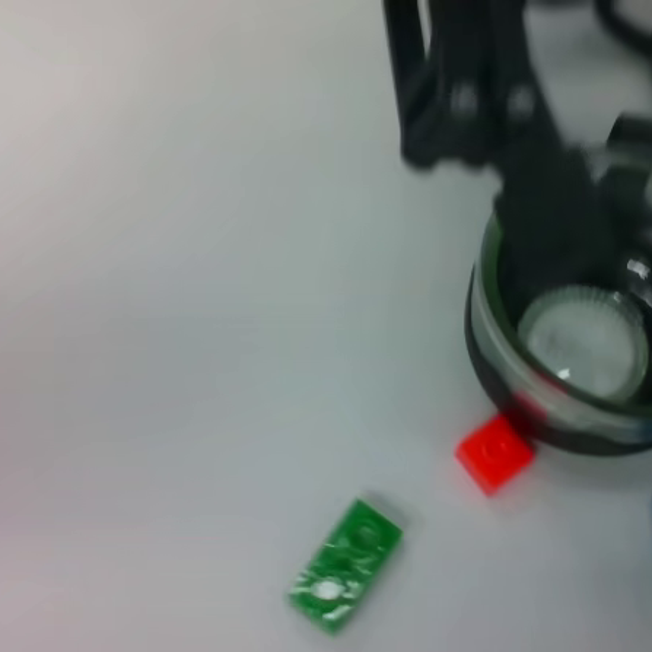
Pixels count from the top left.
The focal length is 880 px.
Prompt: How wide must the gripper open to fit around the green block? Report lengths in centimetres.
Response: 1.7

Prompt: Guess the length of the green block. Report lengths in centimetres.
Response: 3.2

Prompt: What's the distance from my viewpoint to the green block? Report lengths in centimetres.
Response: 23.4

